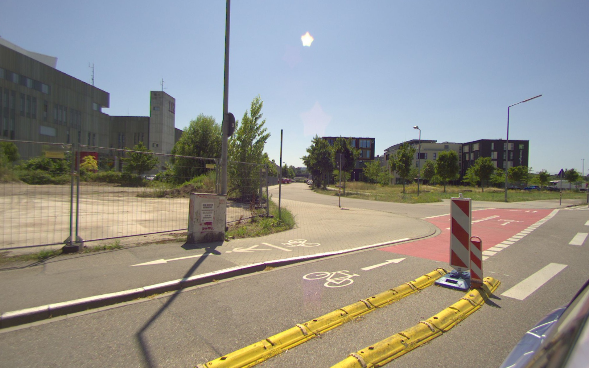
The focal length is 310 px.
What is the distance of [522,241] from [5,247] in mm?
12113

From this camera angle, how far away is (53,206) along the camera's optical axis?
13321 millimetres

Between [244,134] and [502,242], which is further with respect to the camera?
[244,134]

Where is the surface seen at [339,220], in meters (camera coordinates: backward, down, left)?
(-12.04, 1.38, -1.77)

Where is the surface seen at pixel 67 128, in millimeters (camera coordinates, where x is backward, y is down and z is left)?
(-70533, -12558, 52777)

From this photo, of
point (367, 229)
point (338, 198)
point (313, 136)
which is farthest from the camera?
point (313, 136)

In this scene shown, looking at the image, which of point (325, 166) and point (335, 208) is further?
point (325, 166)

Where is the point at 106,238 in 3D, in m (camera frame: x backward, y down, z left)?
(-7.20, 1.23, 4.44)

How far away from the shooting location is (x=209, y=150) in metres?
36.3

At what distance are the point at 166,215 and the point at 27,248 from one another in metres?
6.07

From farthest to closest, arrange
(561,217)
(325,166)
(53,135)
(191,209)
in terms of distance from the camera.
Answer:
(53,135), (325,166), (561,217), (191,209)

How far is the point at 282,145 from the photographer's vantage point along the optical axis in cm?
1134

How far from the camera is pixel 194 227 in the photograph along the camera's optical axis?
6720 mm

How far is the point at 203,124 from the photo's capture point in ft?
119

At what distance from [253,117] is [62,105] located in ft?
234

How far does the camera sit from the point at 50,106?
2576 inches

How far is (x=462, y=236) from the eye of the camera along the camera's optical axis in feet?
30.1

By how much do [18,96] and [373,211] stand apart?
7312 cm

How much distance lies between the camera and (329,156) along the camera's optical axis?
43.8 meters

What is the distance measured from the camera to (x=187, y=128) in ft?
120

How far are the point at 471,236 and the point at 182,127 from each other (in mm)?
36093

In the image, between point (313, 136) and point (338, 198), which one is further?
point (313, 136)

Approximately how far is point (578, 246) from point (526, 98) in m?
24.3
